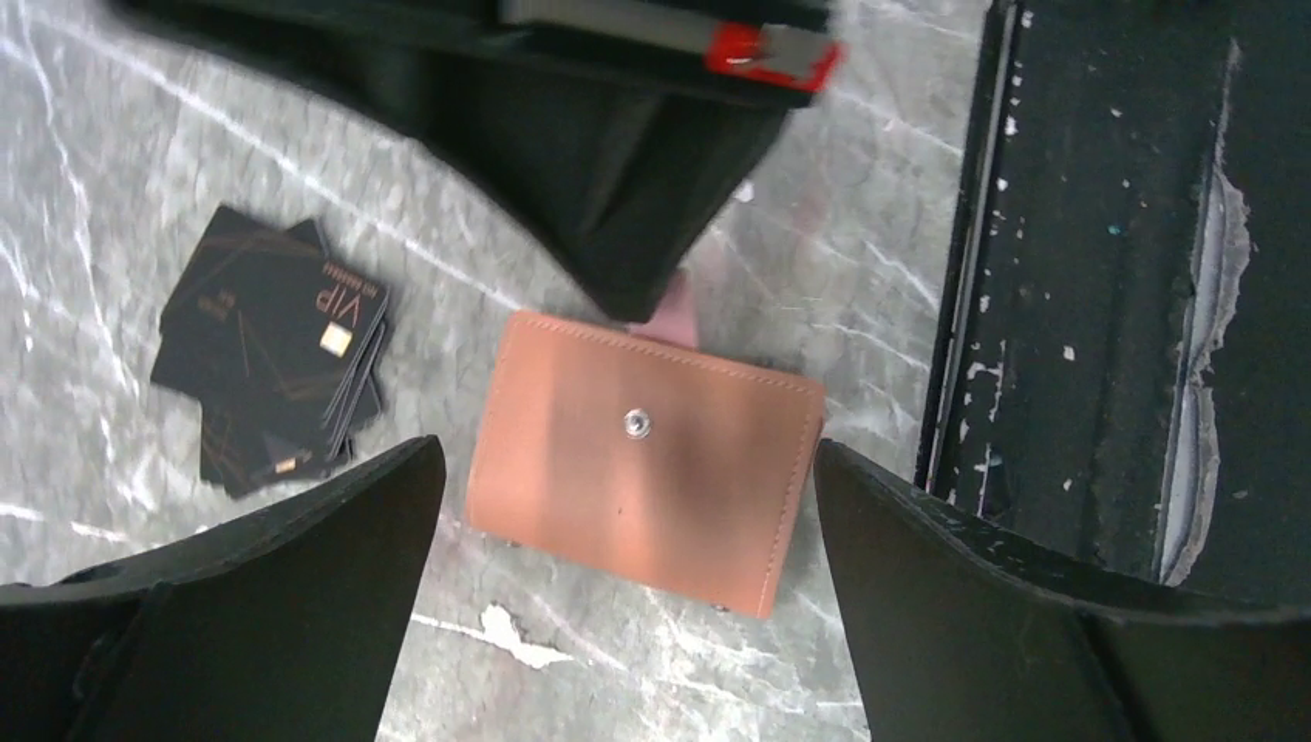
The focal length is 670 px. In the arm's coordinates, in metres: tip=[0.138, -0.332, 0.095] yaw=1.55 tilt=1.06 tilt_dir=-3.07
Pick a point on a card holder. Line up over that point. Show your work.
Card holder: at (643, 455)
Going straight down, the gripper lands at: (667, 463)
Offset right in the image ~ -0.007 m
Offset up in the image ~ 0.003 m
Image right, in the arm's axes = (cos(yaw), sin(yaw)) = (cos(1.55), sin(1.55)) = (0.021, 1.000)
Image up, in the arm's axes = (-sin(yaw), cos(yaw)) = (-1.000, 0.021)
Move = offset right * image right + offset up * image up = -0.007 * (0.021, 1.000) + 0.003 * (-1.000, 0.021) = (-0.003, -0.007) m
Target = tip + move = (0.138, -0.332) + (-0.003, -0.007) = (0.135, -0.339) m
Length of the move = sqrt((-0.003)**2 + (-0.007)**2) = 0.008 m
Lined up to begin with (within 0.02 m)? 0.008 < 0.02, so yes
